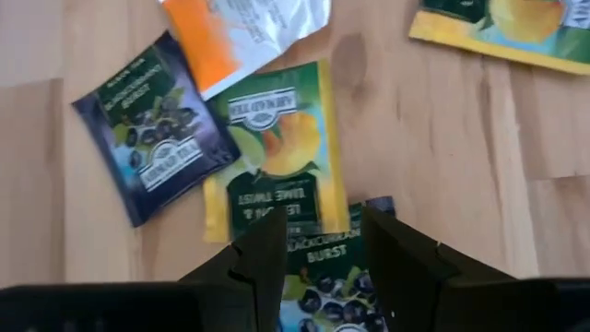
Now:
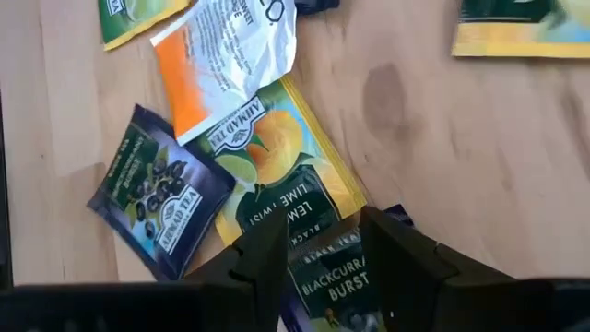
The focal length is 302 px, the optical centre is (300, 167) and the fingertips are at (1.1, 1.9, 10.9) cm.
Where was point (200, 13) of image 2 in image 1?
out of view
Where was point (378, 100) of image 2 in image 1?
[342, 62]
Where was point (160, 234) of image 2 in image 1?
[145, 169]
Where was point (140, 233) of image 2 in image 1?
[122, 158]
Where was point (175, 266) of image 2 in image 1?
[149, 204]
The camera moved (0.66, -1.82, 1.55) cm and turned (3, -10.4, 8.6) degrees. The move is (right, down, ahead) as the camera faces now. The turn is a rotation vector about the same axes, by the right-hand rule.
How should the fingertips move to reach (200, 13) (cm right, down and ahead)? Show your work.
In image 1: out of view, so can't triangulate
Depth by eye ≈ 14.3 cm
Right of the camera = (x − centre x) × depth ÷ focal length = (200 − 300) × 14.3 ÷ 302 = -4.7 cm
Down from the camera = (y − centre y) × depth ÷ focal length = (13 − 167) × 14.3 ÷ 302 = -7.3 cm
From the fingertips = (right, down, depth) − fingertips = (-4.7, -7.3, 14.3) − (1.1, 1.9, 10.9) = (-5.8, -9.2, 3.4) cm
If I closed now, would that point be between the fingertips? no
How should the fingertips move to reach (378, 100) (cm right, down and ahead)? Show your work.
In image 1: (342, 62)
Lens distortion: small
Without the rotation = (342, 62) rotated by (-3, 10.4, -8.6) degrees = (383, 66)
Parallax in y = 66 − 100 = -34 px
Pixels from centre = 66 − 167 = -101 px
Depth = (focal length × move down − pixels from centre × move ahead) ÷ parallax = (302 × (-1.82) − (-101) × 1.55) ÷ (-34) = (-549.64 − (-156.55)) ÷ (-34) = -393.09 ÷ (-34) = 11.6 cm
Right of the camera = (x − centre x) × depth ÷ focal length = (378 − 300) × 11.6 ÷ 302 = 3.0 cm
Down from the camera = (y − centre y) × depth ÷ focal length = (100 − 167) × 11.6 ÷ 302 = -2.6 cm
From the fingertips = (right, down, depth) − fingertips = (3.0, -2.6, 11.6) − (1.1, 1.9, 10.9) = (1.9, -4.5, 0.7) cm
If I closed now, would that point be between the fingertips? no
